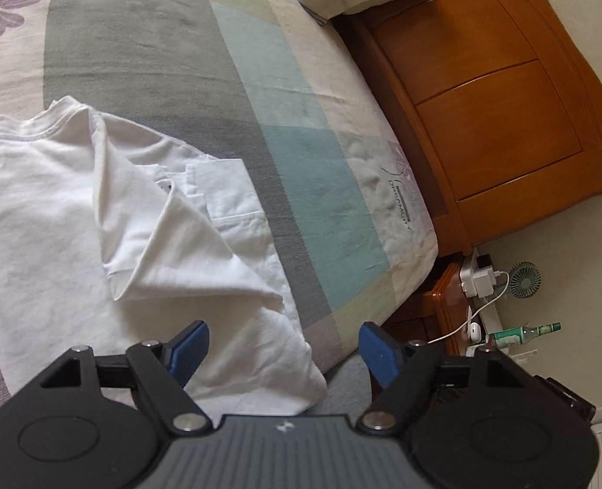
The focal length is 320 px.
I'd like the distance from the camera to the bed at (323, 167). In meters, please. Just the number. -> 0.44
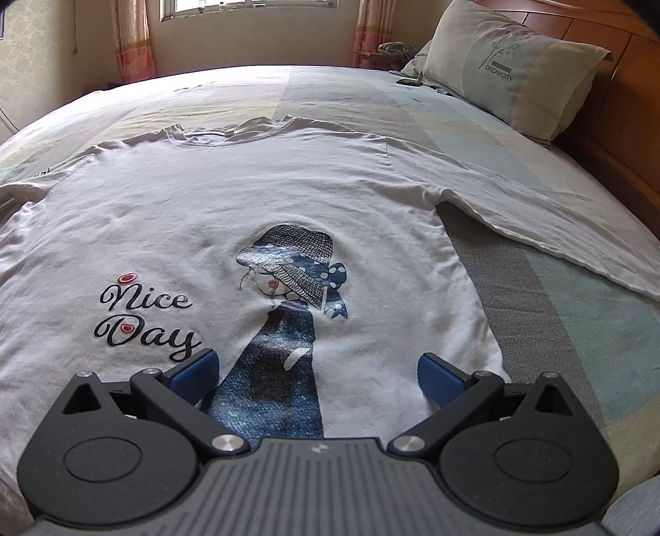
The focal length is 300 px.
I'd like the distance from the camera to the point at (374, 119). In meters, please. Just the number. -> 0.45
